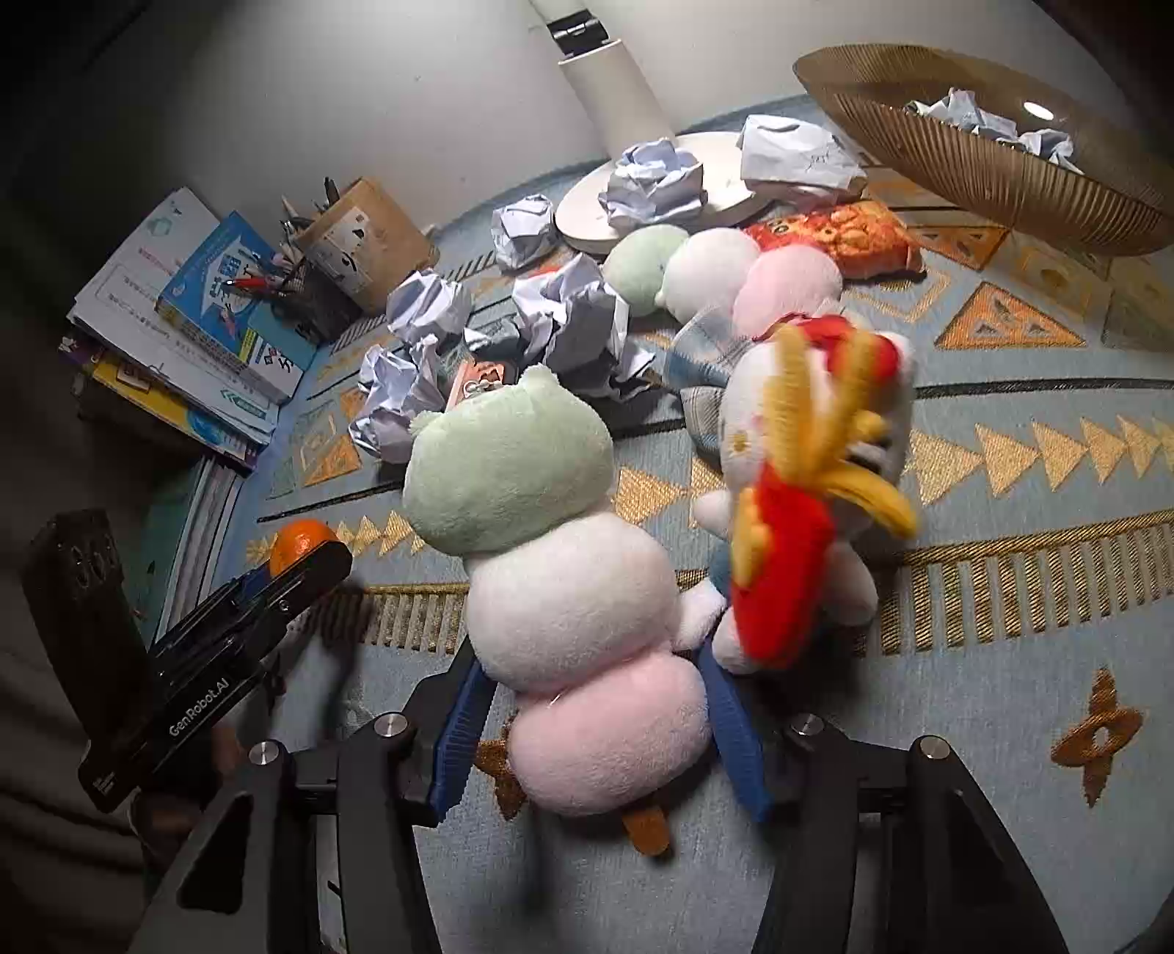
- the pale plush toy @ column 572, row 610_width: 4.9 cm.
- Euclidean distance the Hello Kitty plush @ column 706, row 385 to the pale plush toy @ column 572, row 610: 9.7 cm.
